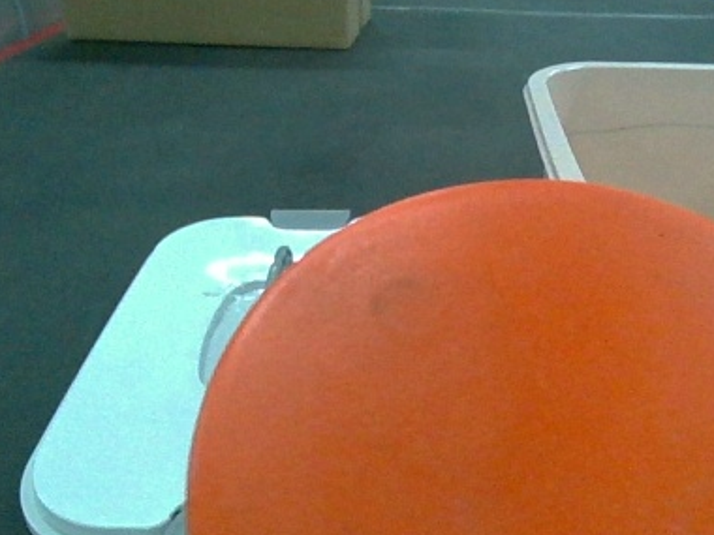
Operator: Need depth of the orange capacitor at [581, 470] from the camera.
Robot: Approximately 6 cm.
Operator: What's the distance from my viewpoint to the spot at [273, 507]?
Robot: 7 cm or so.
Operator: The spot at [93, 188] is how far from the camera?
Robot: Approximately 75 cm.
Operator: The spot at [141, 111] or the spot at [538, 359]: which one is farther away from the camera?
Robot: The spot at [141, 111] sits farther back.
Operator: What distance separates the orange capacitor at [581, 470] from the spot at [538, 359]?
Robot: It's about 1 cm.
Operator: how far between the spot at [93, 188] and the spot at [346, 62]
Robot: Looks like 53 cm.
Operator: what's the gap in depth from the spot at [574, 196] to the spot at [346, 62]
Robot: My estimate is 108 cm.
